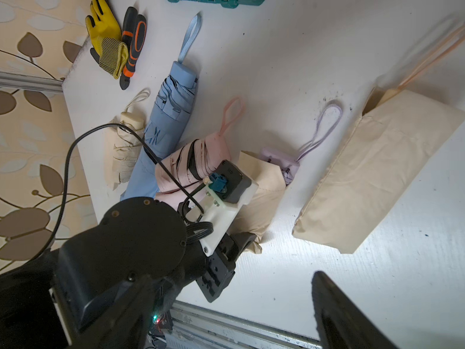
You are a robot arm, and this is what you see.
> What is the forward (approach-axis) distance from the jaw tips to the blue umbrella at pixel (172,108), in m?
Looks like 0.294 metres.
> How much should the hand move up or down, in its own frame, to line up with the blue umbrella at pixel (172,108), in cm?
It's 2.8 centimetres up.
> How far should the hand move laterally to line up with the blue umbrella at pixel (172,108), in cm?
About 9.8 centimetres to the left, I think.
